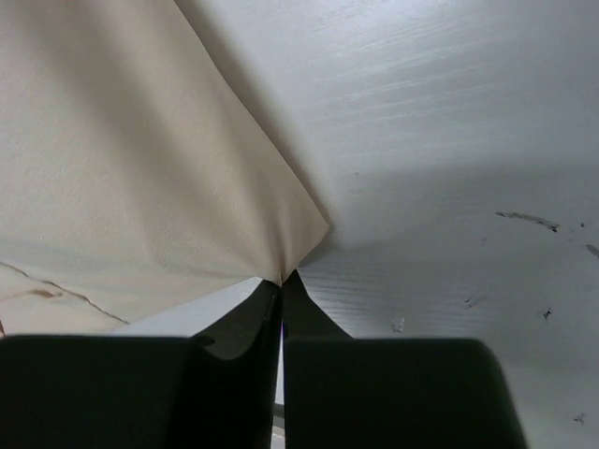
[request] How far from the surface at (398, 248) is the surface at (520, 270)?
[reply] about 1.4 in
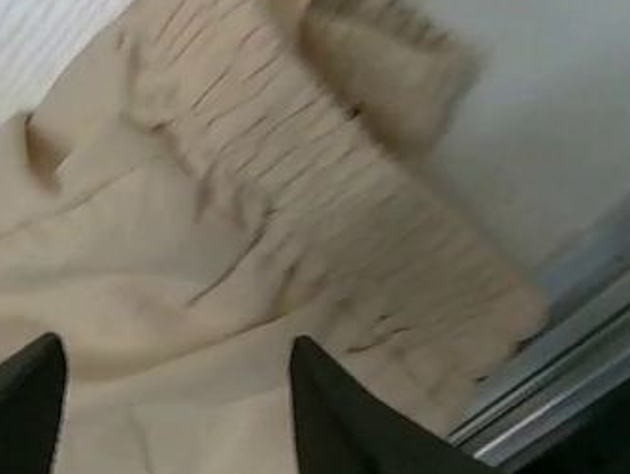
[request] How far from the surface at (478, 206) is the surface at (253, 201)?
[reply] about 3.4 in
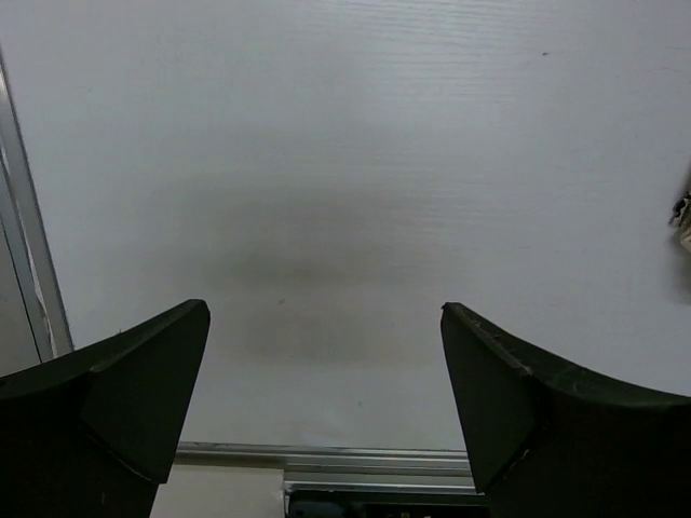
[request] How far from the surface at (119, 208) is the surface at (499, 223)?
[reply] about 9.5 in
